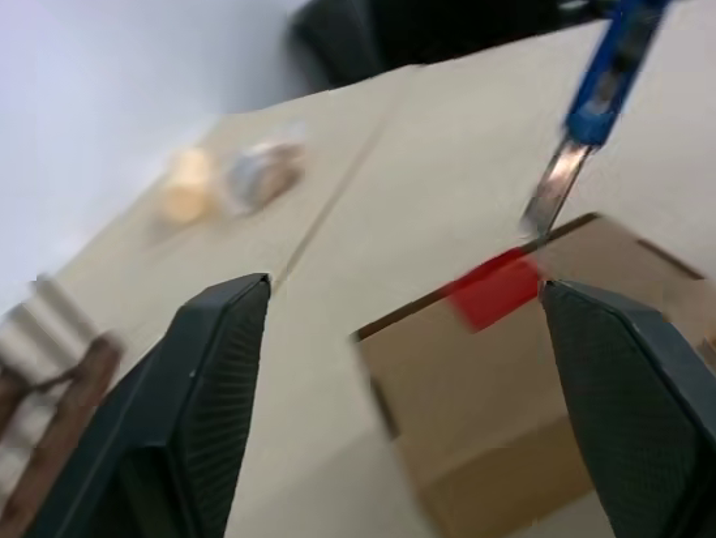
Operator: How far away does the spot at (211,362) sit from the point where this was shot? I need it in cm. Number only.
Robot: 6.8
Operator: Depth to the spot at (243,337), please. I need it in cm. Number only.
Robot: 8.2
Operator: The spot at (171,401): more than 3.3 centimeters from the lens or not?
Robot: yes
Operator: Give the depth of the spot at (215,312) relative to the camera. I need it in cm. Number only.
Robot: 7.7
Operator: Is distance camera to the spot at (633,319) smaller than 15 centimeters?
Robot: yes
